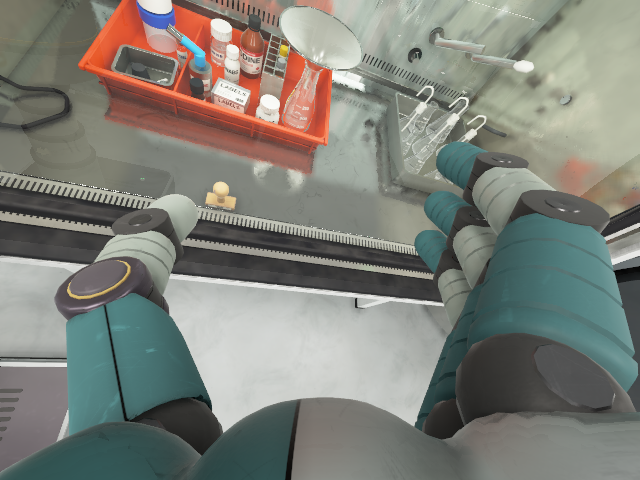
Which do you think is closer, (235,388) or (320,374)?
(235,388)

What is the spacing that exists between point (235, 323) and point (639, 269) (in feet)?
4.382

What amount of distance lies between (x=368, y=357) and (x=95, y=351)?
4.743ft

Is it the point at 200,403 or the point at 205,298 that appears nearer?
the point at 200,403

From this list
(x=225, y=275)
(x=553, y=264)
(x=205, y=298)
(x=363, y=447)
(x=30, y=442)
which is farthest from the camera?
(x=205, y=298)

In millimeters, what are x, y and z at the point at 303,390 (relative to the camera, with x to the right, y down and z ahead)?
(-77, 704, 1205)

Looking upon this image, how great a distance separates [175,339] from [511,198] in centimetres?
15.4

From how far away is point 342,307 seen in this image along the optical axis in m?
1.419

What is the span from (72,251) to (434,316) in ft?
5.361

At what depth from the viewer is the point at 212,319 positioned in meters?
1.185

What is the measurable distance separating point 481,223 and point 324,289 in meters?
0.468

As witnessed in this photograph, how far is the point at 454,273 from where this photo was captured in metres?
0.177

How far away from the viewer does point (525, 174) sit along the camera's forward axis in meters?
0.124

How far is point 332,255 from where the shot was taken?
53.1 cm

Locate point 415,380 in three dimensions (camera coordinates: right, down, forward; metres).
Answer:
(0.522, 0.768, 1.408)

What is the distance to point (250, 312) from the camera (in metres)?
1.251

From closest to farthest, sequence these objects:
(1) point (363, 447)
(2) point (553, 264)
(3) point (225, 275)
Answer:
(1) point (363, 447), (2) point (553, 264), (3) point (225, 275)

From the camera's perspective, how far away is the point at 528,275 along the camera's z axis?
0.231 feet

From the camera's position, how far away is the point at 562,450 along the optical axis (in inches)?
1.45

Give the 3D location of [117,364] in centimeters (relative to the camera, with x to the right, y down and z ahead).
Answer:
(-6.6, 4.0, 8.4)

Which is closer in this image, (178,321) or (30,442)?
(30,442)

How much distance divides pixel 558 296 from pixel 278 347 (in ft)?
4.274

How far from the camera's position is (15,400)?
0.704m
